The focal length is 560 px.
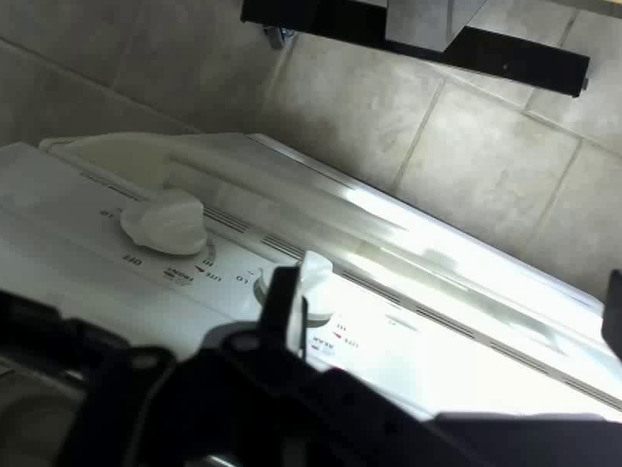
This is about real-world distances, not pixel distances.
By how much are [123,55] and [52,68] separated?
0.497ft

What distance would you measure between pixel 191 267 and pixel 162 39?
955 mm

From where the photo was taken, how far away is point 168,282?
0.309 m

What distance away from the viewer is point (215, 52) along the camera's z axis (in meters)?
1.156

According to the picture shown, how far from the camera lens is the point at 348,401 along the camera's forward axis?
89mm

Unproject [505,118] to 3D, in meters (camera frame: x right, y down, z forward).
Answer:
(0.405, -0.240, 1.153)

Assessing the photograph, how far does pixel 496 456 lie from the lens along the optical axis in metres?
0.083

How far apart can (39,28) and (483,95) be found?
918mm

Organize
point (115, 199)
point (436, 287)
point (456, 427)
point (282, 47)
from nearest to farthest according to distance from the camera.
point (456, 427) < point (115, 199) < point (436, 287) < point (282, 47)

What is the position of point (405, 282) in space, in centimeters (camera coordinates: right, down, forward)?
(7.0, 3.6, 41.2)

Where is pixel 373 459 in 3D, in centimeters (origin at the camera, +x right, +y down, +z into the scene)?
(0.9, 3.1, 7.7)

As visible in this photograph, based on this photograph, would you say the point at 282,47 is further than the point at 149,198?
Yes

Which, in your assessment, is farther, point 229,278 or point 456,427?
point 229,278

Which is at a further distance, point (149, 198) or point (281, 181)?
point (281, 181)

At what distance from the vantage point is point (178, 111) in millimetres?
1183

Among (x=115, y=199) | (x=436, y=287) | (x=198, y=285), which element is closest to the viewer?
(x=198, y=285)

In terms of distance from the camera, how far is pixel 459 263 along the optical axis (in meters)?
0.439

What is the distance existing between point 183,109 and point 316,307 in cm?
93.4

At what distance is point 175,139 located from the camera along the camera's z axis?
0.417 m

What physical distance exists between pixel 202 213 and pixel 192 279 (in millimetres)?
50

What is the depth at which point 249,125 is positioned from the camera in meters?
1.179

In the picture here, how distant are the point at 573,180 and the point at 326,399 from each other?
121.8 cm

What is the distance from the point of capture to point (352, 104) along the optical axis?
116.2 cm
